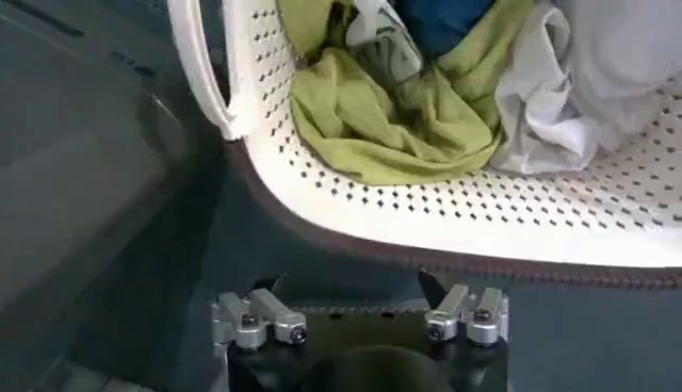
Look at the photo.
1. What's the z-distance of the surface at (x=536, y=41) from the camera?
Roughly 24.3 cm.
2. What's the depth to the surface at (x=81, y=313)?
Roughly 21.8 cm.
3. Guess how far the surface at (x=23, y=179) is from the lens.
Roughly 18.9 cm.
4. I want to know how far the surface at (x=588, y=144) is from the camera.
Roughly 29.5 cm.
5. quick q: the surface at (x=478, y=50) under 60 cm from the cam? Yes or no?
Yes.
